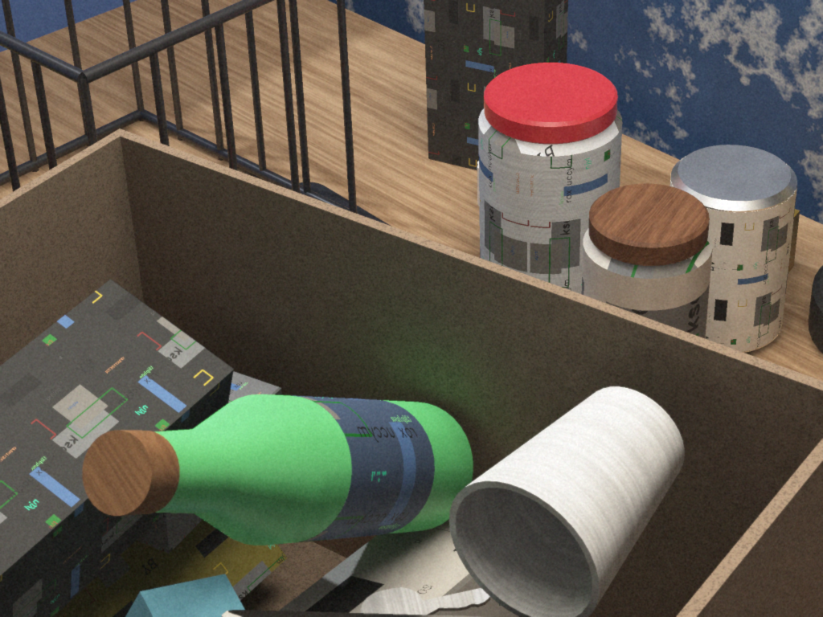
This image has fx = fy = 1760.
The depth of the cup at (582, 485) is 0.658 m.
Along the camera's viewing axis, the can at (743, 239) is 1.025 m out.
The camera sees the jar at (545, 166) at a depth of 1.054 m.
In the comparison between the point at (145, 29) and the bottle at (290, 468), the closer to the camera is the bottle at (290, 468).
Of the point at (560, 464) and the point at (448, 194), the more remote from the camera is the point at (448, 194).
